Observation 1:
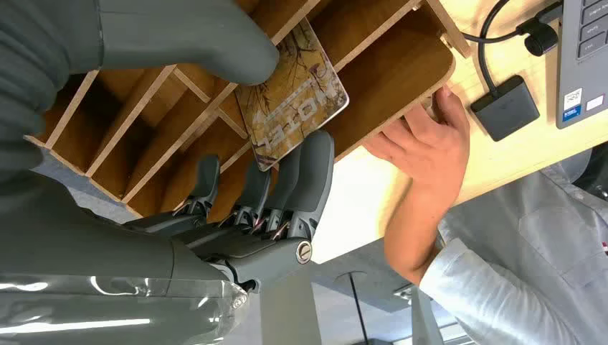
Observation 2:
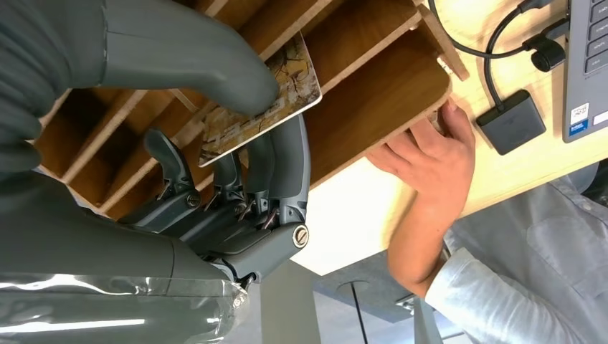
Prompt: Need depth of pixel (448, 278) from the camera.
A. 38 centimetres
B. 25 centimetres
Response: A

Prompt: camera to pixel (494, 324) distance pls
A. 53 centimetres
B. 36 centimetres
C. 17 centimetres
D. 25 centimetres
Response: B

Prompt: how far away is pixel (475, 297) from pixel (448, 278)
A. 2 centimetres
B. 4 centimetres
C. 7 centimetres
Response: B

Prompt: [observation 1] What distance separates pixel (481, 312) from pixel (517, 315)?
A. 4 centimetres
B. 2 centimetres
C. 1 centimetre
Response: A

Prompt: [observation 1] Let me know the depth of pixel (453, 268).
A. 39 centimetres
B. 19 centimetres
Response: A

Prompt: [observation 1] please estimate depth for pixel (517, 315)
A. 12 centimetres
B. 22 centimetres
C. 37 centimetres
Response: C

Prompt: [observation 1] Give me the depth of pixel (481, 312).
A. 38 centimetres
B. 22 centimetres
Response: A

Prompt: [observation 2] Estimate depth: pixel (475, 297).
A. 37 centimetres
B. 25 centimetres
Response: A

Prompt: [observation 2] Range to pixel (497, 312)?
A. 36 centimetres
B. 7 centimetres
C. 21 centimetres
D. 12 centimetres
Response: A

